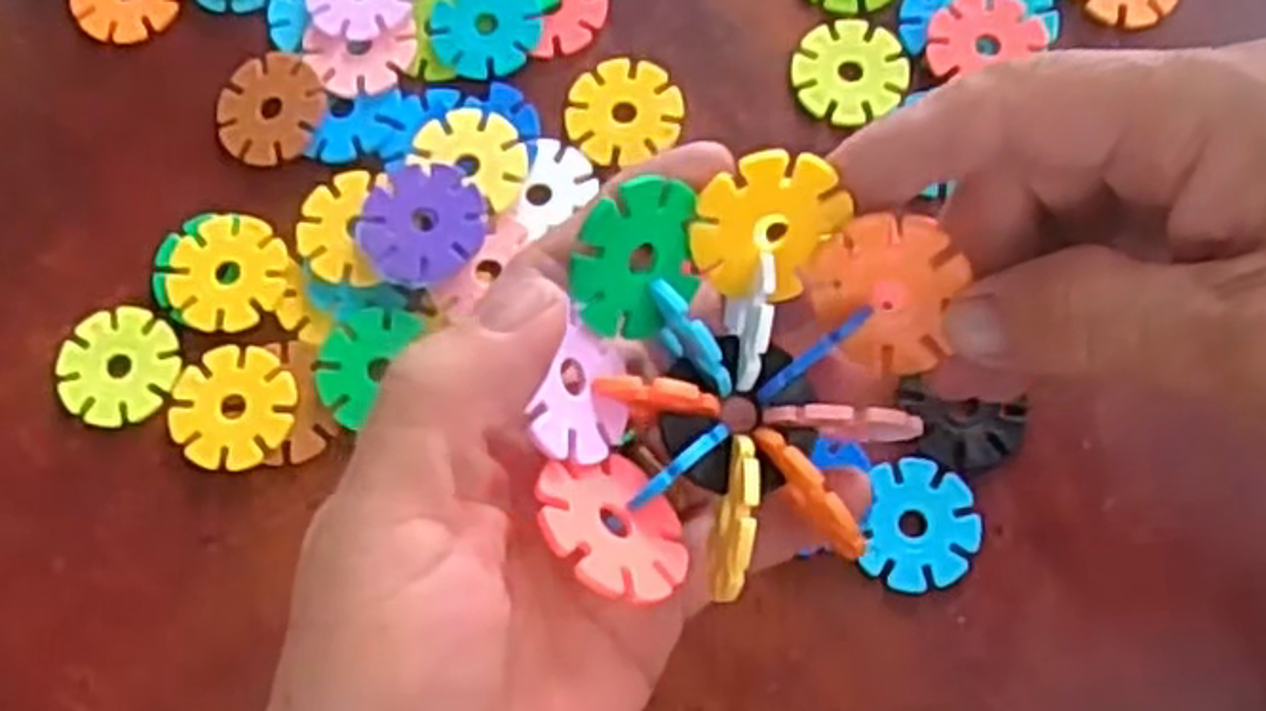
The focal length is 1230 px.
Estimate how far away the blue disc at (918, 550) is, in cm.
30.0
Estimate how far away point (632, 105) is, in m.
0.333
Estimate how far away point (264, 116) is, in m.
0.335
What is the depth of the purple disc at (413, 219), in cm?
32.1
